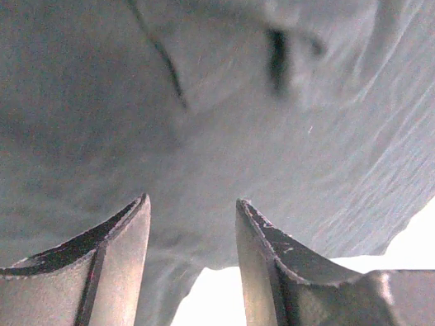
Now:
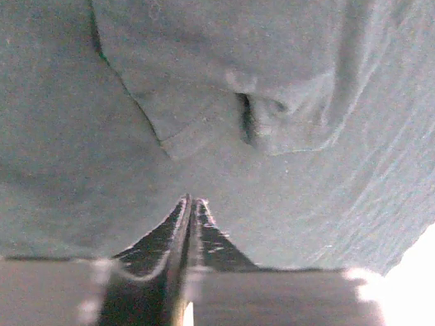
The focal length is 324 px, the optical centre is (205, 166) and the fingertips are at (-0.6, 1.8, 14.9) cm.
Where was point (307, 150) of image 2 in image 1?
[336, 104]
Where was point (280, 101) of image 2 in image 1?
[319, 42]
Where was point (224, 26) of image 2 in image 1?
out of view
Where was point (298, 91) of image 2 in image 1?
[340, 29]
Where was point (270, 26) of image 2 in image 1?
out of view
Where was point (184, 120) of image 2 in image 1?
[210, 64]
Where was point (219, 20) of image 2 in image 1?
out of view
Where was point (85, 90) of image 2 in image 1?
[92, 22]
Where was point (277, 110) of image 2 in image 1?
[313, 53]
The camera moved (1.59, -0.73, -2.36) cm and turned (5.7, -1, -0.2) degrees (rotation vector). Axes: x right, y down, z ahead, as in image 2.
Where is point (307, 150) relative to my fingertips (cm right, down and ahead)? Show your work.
Match in image 1: (336, 104)
Lens distortion: small
Corrected for the turn = (336, 104) rotated by (-5.7, 1, 0.2) degrees = (341, 137)
Parallax in x = 341 - 307 = 34 px
Pixels from centre = 341 - 205 = 136 px
Depth = (focal length * move right - pixels from centre * move ahead) / parallax = (324 * 1.59 - 136 * (-2.36)) / 34 = (515.16 - (-320.96)) / 34 = 836.12 / 34 = 24.6 cm
Right of the camera = (x - centre x) * depth / focal length = (307 - 205) * 24.6 / 324 = 7.7 cm
Down from the camera = (y - centre y) * depth / focal length = (150 - 166) * 24.6 / 324 = -1.2 cm
From the fingertips = (right, down, depth) - fingertips = (7.7, -1.2, 24.6) - (-0.6, 1.8, 14.9) = (8.3, -3.0, 9.7) cm
Between the fingers? no
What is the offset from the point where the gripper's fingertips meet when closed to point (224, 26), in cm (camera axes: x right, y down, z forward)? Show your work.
Match in image 1: out of view, so can't triangulate
Depth ≈ 15.4 cm
Right of the camera = (x - centre x) * depth / focal length = (224 - 205) * 15.4 / 324 = 0.9 cm
Down from the camera = (y - centre y) * depth / focal length = (26 - 166) * 15.4 / 324 = -6.7 cm
From the fingertips = (right, down, depth) - fingertips = (0.9, -6.7, 15.4) - (-0.6, 1.8, 14.9) = (1.5, -8.5, 0.5) cm
Between the fingers? no
